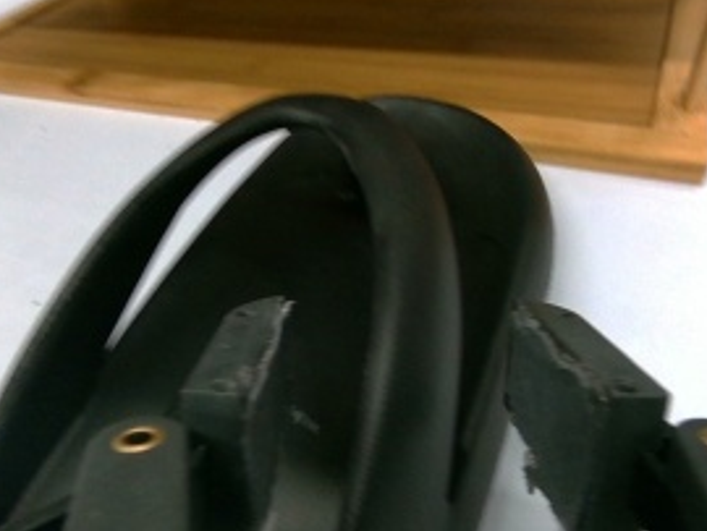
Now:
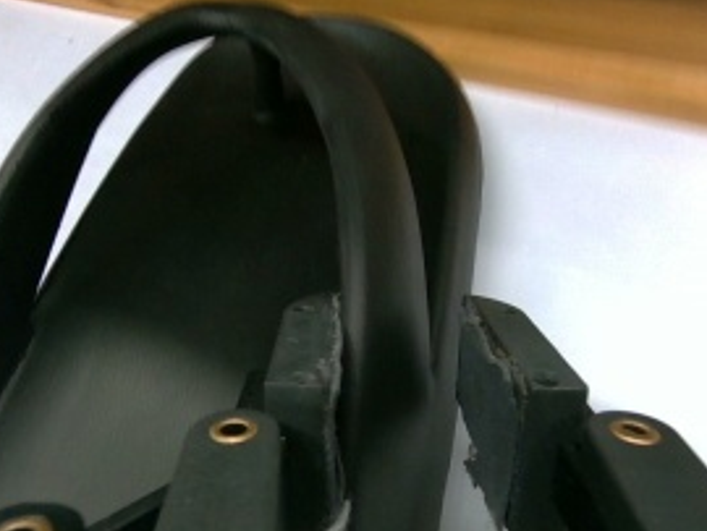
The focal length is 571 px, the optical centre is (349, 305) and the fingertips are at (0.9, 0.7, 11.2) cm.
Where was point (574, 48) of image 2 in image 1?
[497, 111]
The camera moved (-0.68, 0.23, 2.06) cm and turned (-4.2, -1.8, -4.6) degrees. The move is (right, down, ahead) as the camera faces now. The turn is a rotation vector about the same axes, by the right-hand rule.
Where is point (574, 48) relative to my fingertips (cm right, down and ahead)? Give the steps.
In image 1: (497, 111)
Lens distortion: small
Corrected for the turn = (497, 111) rotated by (4.2, 1.8, 4.6) degrees = (538, 75)
Disparity in x = 538 - 574 = -36 px
Pixels from centre = 538 - 349 = 189 px
Depth = (focal length * move right - pixels from centre * move ahead) / disparity = (571 * (-0.68) - 189 * 2.06) / (-36) = (-388.28 - 389.34) / (-36) = -777.62 / (-36) = 21.6 cm
Right of the camera = (x - centre x) * depth / focal length = (574 - 349) * 21.6 / 571 = 8.5 cm
Down from the camera = (y - centre y) * depth / focal length = (48 - 305) * 21.6 / 571 = -9.7 cm
Offset = (right, down, depth) - fingertips = (8.5, -9.7, 21.6) - (0.9, 0.7, 11.2) = (7.6, -10.4, 10.4) cm
Between the fingers? no
